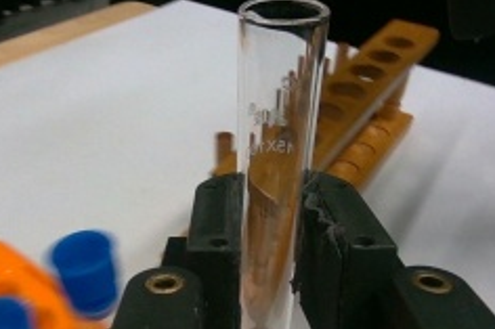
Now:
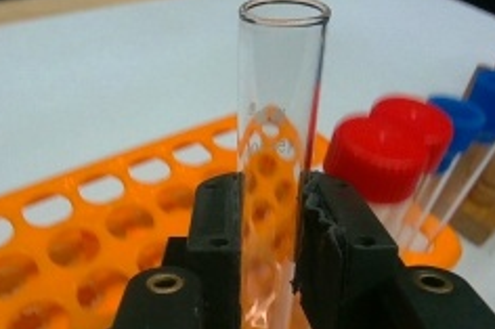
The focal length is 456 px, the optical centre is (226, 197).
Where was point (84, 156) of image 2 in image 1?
out of view
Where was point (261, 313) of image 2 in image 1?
moved
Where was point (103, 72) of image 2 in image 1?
out of view
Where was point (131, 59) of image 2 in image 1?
out of view
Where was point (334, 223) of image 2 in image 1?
on the gripper
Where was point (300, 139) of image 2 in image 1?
moved
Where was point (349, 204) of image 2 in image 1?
on the gripper
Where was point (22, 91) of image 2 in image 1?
out of view
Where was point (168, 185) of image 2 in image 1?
out of view
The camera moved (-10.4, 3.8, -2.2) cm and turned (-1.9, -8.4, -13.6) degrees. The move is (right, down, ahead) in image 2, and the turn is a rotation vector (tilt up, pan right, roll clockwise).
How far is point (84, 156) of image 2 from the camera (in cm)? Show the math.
In image 1: out of view, so can't triangulate
Depth by eye ≈ 26.8 cm
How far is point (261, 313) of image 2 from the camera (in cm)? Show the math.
In image 1: it moved, so can't triangulate
Depth by eye ≈ 9.4 cm
